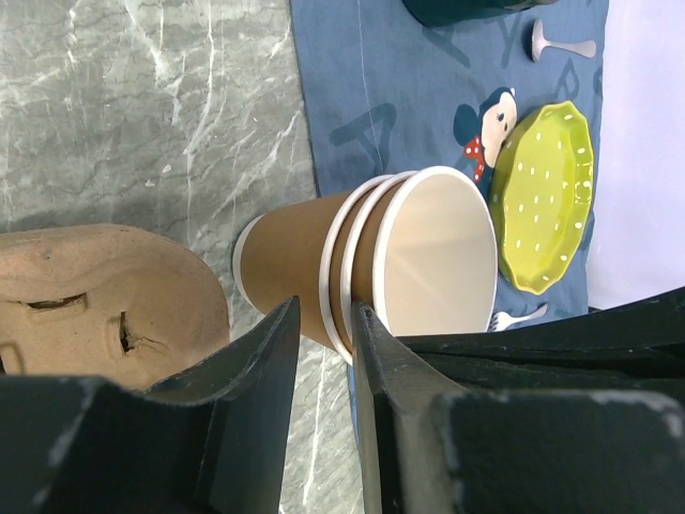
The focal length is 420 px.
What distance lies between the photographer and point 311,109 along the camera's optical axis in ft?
0.820

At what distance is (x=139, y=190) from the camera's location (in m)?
0.201

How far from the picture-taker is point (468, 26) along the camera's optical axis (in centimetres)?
32.0

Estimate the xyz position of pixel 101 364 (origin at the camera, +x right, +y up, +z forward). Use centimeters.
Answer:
(-10.4, -4.5, 18.0)

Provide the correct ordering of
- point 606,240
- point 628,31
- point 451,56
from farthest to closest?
point 606,240
point 628,31
point 451,56

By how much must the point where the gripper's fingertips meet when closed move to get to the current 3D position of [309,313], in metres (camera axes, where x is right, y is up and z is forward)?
(-0.007, -0.004, 0.024)

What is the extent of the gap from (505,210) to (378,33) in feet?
0.636

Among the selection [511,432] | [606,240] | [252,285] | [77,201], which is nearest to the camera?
[511,432]

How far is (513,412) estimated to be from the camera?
32mm

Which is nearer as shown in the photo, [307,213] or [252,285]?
[307,213]

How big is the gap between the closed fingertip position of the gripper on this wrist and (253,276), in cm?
7.7

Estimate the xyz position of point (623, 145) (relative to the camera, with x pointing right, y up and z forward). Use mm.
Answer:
(369, 150, 542)

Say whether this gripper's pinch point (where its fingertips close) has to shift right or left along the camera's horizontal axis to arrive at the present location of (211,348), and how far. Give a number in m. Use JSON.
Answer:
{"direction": "left", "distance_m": 0.046}

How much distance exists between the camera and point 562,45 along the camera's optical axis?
0.420 meters

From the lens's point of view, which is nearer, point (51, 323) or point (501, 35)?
point (51, 323)

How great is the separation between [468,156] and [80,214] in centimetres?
28.4

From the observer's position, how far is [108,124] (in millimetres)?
187

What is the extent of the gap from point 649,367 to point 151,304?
0.555 ft

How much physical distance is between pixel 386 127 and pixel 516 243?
0.697ft

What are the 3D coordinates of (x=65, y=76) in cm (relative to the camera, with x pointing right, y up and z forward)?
(-11.6, 7.7, 17.4)

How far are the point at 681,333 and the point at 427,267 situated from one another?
12.6cm

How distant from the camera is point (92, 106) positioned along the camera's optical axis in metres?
0.182

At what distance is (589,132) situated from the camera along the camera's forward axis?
452mm

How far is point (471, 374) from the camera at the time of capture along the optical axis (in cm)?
12.6

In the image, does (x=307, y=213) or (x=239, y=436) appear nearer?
(x=239, y=436)

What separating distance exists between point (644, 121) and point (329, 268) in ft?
1.809

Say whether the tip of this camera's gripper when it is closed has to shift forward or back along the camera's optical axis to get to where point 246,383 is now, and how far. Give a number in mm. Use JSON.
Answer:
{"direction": "back", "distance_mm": 73}
